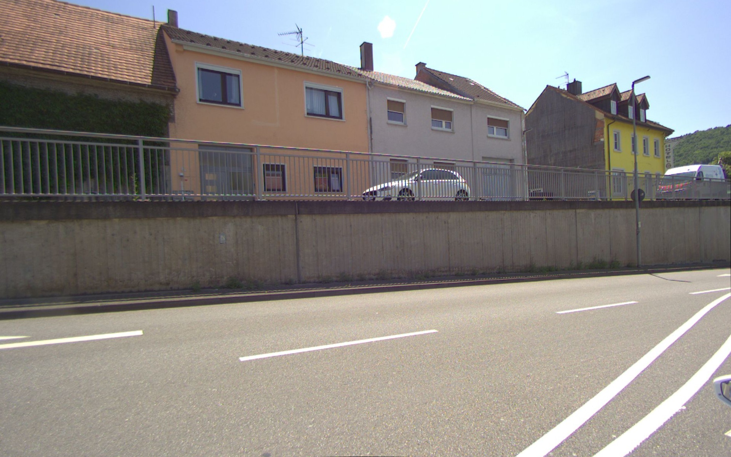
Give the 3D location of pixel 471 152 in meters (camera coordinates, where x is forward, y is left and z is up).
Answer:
(23.09, -6.34, 4.66)

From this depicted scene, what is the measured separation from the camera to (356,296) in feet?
27.9

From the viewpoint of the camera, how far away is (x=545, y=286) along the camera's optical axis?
10.6 meters

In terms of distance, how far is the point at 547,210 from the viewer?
580 inches

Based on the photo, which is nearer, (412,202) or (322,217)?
(322,217)

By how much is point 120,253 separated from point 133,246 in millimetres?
268

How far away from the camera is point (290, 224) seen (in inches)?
370

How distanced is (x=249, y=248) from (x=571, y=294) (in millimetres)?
7965

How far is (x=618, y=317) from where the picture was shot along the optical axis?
267 inches

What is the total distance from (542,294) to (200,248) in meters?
8.11

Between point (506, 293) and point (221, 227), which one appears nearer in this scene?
point (221, 227)

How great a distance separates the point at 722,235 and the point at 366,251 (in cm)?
2606

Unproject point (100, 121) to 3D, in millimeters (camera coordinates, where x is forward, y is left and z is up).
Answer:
(12909, 9211, 3644)

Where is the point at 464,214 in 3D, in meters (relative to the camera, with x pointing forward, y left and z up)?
(12.42, -3.18, 0.54)

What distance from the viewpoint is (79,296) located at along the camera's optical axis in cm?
707

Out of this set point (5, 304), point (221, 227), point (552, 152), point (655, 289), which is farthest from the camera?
point (552, 152)

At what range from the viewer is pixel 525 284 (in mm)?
10729

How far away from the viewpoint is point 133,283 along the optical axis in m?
7.68

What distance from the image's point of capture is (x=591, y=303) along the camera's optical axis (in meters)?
8.08

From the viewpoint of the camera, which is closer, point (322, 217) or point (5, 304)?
point (5, 304)

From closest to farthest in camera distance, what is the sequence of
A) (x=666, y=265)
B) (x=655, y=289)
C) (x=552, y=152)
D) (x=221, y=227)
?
(x=221, y=227), (x=655, y=289), (x=666, y=265), (x=552, y=152)

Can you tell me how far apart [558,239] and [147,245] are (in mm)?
14173

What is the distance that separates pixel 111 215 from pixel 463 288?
819 cm
